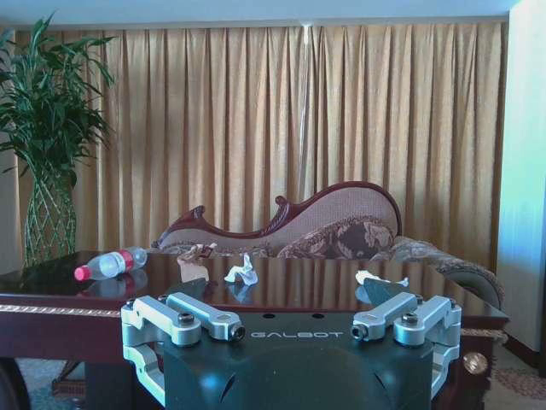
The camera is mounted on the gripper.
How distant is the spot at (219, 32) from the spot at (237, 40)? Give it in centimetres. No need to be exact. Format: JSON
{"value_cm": 17}

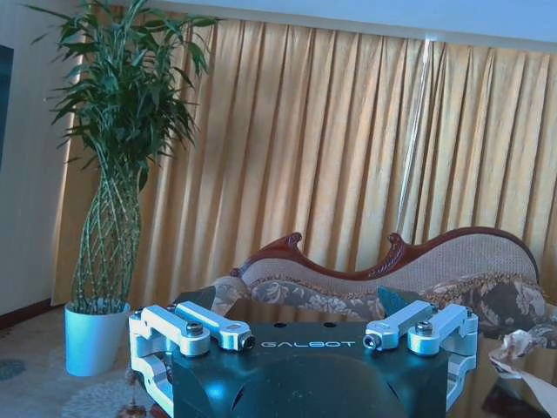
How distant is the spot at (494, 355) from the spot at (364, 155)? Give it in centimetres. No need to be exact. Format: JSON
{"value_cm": 206}

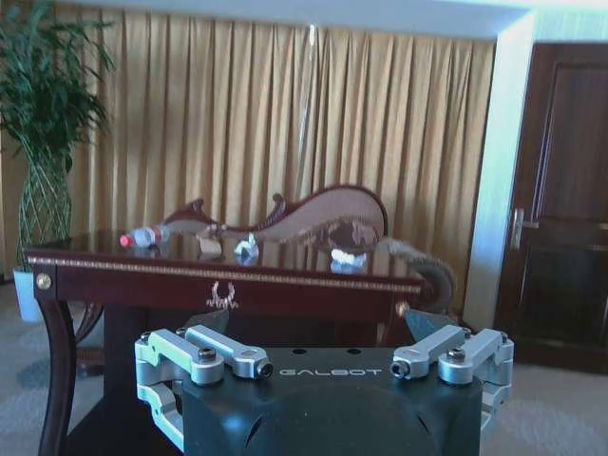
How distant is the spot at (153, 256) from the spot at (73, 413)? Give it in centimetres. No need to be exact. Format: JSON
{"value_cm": 111}

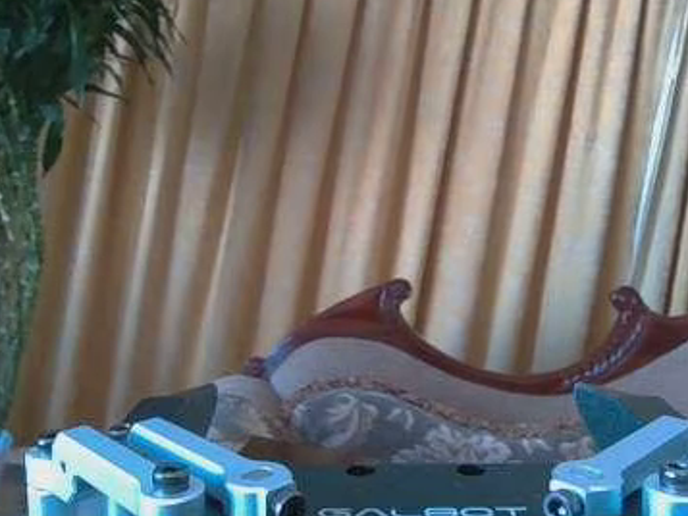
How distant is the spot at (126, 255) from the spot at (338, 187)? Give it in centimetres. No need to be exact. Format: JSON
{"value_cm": 73}

